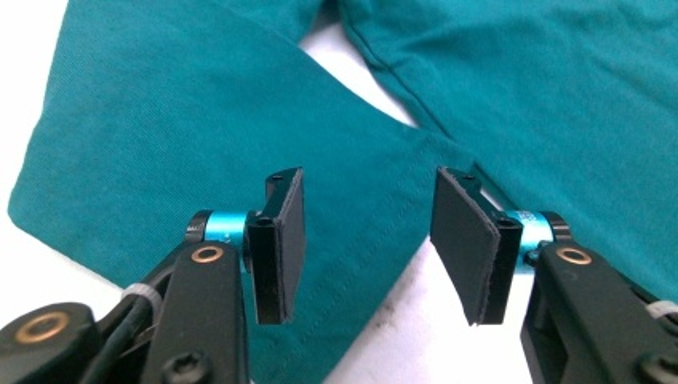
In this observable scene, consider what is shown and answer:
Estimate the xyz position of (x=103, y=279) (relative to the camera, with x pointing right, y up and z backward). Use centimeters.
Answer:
(-8.2, -3.0, -12.0)

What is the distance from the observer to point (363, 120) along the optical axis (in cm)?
14.1

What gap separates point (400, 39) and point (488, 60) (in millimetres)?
38

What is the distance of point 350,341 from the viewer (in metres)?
0.112

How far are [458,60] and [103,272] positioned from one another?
15.8 centimetres

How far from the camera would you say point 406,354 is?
11.0 centimetres

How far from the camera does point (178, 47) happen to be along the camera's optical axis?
149 mm

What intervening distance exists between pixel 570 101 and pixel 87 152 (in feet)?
0.634

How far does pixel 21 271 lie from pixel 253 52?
0.389 ft

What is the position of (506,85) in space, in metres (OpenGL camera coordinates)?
(0.069, 0.044, -0.143)

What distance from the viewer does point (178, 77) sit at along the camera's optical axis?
0.472 feet

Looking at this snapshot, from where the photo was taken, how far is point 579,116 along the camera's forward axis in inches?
5.46

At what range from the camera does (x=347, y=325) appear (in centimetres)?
11.3

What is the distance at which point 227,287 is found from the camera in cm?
6.1

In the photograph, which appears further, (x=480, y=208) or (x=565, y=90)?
(x=565, y=90)

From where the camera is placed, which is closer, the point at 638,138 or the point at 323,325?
the point at 323,325

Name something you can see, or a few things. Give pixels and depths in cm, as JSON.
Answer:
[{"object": "sleeve cuff", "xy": [159, 160], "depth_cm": 13.3}]

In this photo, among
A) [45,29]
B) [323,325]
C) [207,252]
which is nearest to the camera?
[207,252]
